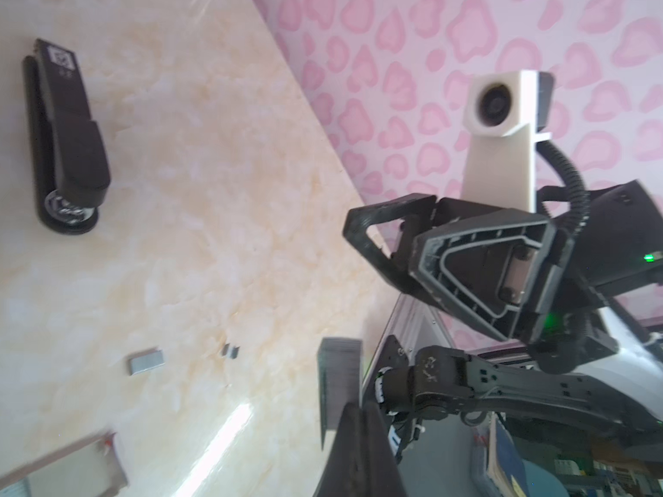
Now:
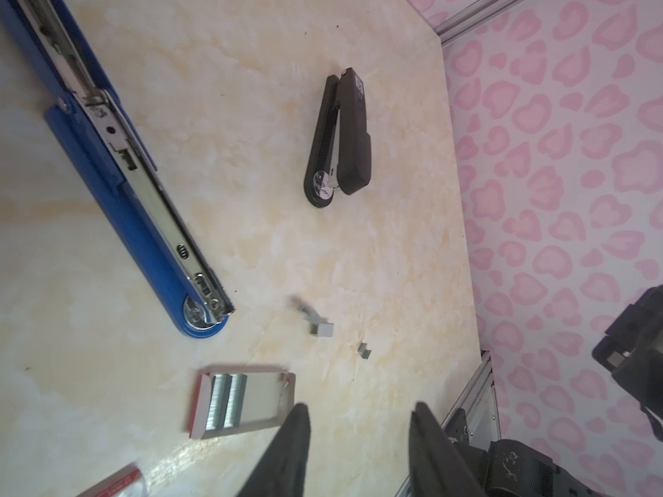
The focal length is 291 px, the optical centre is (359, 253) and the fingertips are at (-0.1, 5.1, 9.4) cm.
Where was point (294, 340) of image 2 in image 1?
[107, 396]
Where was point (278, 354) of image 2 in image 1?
[87, 423]
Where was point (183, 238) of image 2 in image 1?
out of view
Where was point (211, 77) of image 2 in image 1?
out of view
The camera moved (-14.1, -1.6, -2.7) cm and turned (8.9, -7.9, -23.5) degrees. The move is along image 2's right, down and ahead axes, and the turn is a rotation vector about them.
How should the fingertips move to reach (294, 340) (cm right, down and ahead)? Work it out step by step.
In image 1: (107, 396)
Lens distortion: small
With the camera's turn undone = (107, 396) rotated by (-8.9, 7.9, 23.5) degrees = (117, 332)
Parallax in x = 117 - 294 = -177 px
Pixels from centre = 117 - 359 = -242 px
Depth = (focal length * move right - pixels from centre * move ahead) / parallax = (291 * (-14.1) - (-242) * (-2.7)) / (-177) = (-4103.1 - 653.4) / (-177) = -4756.5 / (-177) = 26.9 cm
Right of the camera: about -6.0 cm
Down from the camera: about 7.5 cm
Offset = (right, down, depth) - fingertips = (-6.0, 7.5, 26.9) - (-0.1, 5.1, 9.4) = (-5.9, 2.4, 17.5) cm
Would the fingertips close on that exact spot? no
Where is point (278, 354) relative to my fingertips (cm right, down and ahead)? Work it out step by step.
In image 1: (87, 423)
Lens distortion: small
With the camera's turn undone = (87, 423) rotated by (-8.9, 7.9, 23.5) degrees = (89, 348)
Parallax in x = 89 - 278 = -189 px
Pixels from centre = 89 - 359 = -270 px
Depth = (focal length * move right - pixels from centre * move ahead) / parallax = (291 * (-14.1) - (-270) * (-2.7)) / (-189) = (-4103.1 - 729) / (-189) = -4832.1 / (-189) = 25.6 cm
Right of the camera: about -7.0 cm
Down from the camera: about 8.3 cm
Offset = (right, down, depth) - fingertips = (-7.0, 8.3, 25.6) - (-0.1, 5.1, 9.4) = (-6.9, 3.2, 16.2) cm
Would the fingertips close on that exact spot? no
